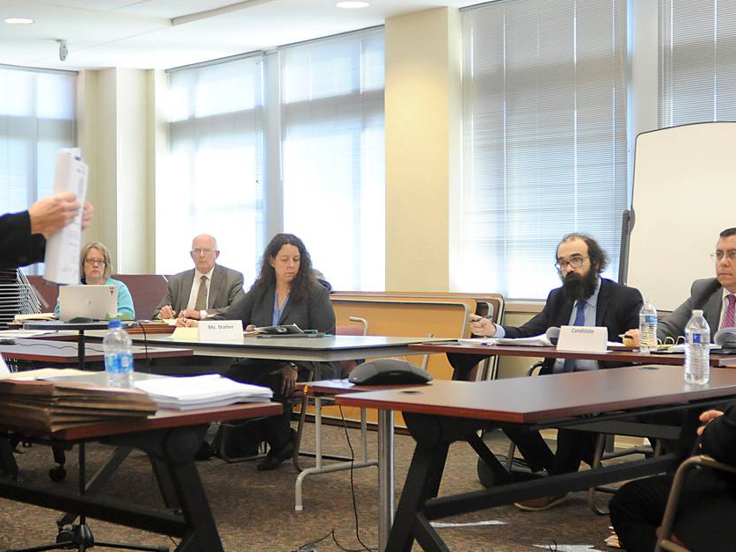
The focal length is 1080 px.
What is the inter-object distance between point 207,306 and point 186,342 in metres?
1.97

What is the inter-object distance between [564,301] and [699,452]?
3.10 meters

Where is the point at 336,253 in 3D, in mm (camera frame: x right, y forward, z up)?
(-257, 8765, 180)

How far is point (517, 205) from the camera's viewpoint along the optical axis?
7.50 meters

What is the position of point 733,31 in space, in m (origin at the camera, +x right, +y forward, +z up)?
(2.14, 6.47, 1.43)

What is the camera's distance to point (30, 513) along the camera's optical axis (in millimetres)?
4514

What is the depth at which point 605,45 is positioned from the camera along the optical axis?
6999 millimetres

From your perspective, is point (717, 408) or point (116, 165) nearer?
point (717, 408)

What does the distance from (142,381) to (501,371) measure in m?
5.08

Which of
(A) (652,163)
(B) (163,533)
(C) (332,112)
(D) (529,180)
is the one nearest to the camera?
(B) (163,533)

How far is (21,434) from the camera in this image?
2218mm

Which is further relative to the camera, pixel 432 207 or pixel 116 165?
pixel 116 165

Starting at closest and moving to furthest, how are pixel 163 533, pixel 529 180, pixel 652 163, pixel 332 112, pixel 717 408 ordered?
1. pixel 163 533
2. pixel 717 408
3. pixel 652 163
4. pixel 529 180
5. pixel 332 112

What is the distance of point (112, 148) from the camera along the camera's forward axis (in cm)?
1002

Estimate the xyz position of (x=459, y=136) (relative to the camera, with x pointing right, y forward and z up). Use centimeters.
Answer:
(65, 775, 99)

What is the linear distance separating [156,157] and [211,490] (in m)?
5.61

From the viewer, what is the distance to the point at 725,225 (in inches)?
225

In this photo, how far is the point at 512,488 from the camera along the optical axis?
2647 millimetres

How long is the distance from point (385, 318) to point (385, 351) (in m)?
3.16

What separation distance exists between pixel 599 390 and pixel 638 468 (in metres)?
0.50

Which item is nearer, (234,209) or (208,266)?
(208,266)

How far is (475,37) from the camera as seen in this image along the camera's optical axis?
7.69 m

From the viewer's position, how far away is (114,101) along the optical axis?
32.8 ft
